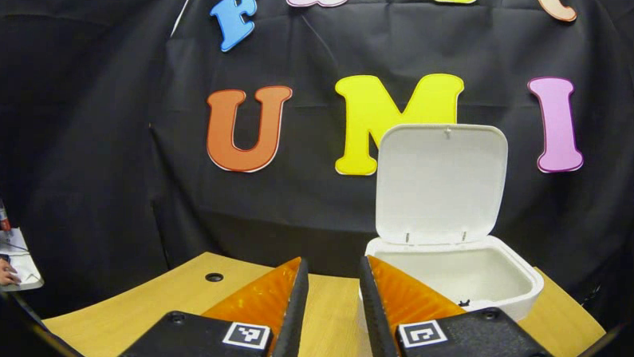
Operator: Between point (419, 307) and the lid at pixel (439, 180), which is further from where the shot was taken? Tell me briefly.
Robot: The lid at pixel (439, 180), I'd say.
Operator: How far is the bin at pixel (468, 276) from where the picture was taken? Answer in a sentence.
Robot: It's 0.317 m away.
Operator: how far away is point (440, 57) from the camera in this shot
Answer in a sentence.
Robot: The depth is 0.551 m.
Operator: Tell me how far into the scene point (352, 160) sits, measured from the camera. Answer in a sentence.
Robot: It's roughly 0.637 m from the lens.
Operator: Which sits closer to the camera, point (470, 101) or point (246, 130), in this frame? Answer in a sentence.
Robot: That would be point (470, 101).
